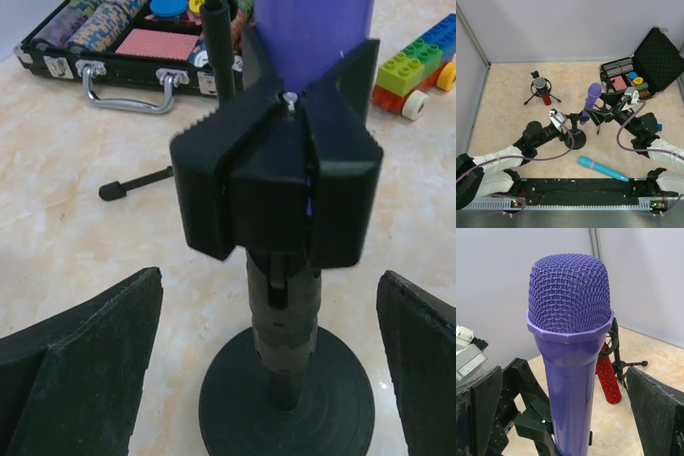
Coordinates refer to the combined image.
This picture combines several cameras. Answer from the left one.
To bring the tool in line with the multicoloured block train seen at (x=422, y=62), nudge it right.
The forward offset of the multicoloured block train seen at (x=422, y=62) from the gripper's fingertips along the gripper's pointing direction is 29.3 cm.
